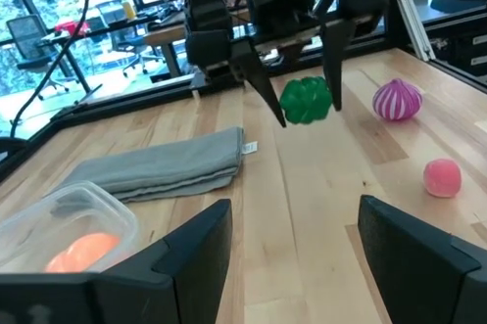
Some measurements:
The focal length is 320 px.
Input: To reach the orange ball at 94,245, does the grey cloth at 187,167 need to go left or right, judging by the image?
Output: left
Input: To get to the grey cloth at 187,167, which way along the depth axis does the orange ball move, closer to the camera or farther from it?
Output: farther
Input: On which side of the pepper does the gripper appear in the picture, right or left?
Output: left
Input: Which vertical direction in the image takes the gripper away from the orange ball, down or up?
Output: up
